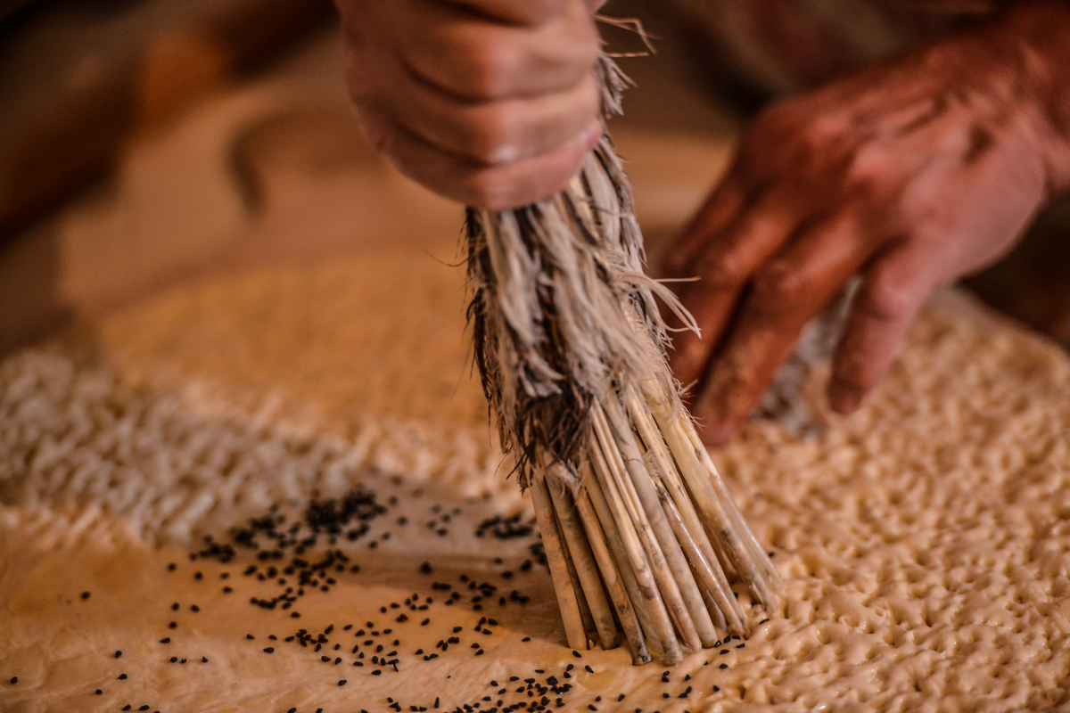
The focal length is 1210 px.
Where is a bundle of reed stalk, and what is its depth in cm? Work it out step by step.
Pixel: (604, 420)
Endpoints: (599, 61), (676, 659)
Span in the image = √((676 - 599)² + (659 - 61)²) = 603 px
Physical span ≈ 16.5 cm
Depth = focal length × physical span / span in the image = 1210 × 16.5 / 603 = 33.1 cm
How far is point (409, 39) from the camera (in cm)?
29.2
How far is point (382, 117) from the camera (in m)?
0.311
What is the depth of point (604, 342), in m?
0.317
